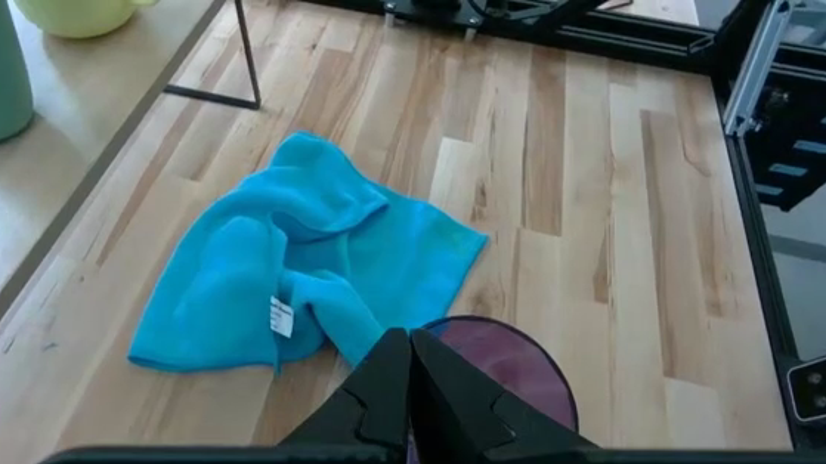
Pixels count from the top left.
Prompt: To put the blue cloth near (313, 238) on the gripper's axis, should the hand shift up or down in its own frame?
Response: Shift down.

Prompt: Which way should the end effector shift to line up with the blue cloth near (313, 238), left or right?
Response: I'm going with left.

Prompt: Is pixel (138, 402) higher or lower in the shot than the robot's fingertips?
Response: Pixel (138, 402) is lower in the shot.

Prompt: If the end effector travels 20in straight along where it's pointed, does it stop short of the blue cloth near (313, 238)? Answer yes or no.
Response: No.

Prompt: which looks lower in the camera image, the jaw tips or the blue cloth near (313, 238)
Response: The jaw tips are lower in the camera image.

